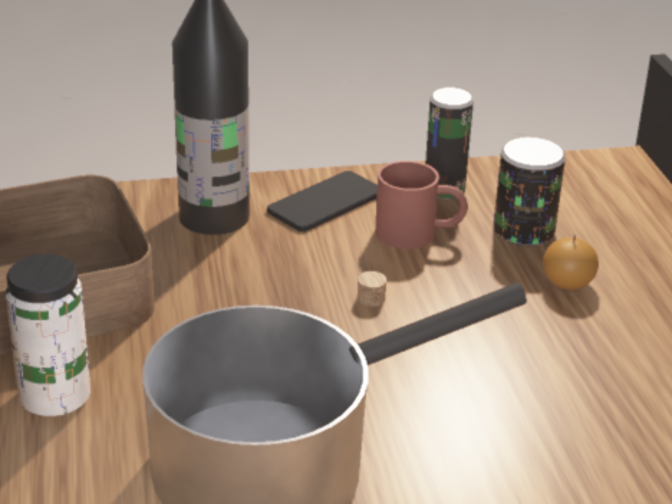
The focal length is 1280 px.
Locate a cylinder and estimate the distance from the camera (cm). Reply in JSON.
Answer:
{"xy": [371, 289], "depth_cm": 142.0}

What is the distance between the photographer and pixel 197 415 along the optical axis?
1.257m

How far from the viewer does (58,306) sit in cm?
118.4

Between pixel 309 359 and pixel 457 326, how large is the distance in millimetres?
147

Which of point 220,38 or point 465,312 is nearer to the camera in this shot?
point 465,312

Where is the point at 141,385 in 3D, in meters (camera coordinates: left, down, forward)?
(0.198, 0.136, 1.300)

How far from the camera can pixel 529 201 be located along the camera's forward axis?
1.511 m

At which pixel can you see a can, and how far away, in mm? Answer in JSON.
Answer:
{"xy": [450, 137], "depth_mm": 1582}

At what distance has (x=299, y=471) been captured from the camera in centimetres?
108.7

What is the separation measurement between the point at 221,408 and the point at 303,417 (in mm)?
81

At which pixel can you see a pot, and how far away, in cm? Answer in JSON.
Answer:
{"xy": [270, 399], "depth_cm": 128.0}

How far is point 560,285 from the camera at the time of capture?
1.455m

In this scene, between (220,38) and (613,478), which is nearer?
(613,478)

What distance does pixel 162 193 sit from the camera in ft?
5.349

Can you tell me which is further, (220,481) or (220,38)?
(220,38)

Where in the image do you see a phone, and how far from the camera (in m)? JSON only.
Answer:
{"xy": [323, 201], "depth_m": 1.607}

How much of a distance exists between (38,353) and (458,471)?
0.410 meters

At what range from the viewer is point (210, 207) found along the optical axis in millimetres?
1528

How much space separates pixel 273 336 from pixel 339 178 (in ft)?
1.501

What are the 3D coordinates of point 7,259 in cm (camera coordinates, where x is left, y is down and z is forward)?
(38.5, 0.9, 148.4)

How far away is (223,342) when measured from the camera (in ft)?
4.056
